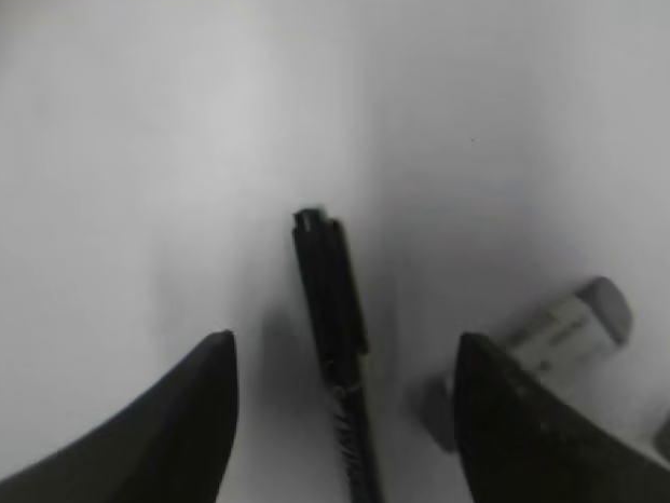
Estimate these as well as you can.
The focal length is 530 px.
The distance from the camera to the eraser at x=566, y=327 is 0.153 metres.
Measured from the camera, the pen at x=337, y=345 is 0.151 metres away.
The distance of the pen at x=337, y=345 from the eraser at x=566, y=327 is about 0.066 metres.
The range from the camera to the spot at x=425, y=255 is 0.153 metres.
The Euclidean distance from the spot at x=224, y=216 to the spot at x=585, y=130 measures 0.103 metres.
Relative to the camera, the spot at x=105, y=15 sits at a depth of 0.142 metres.
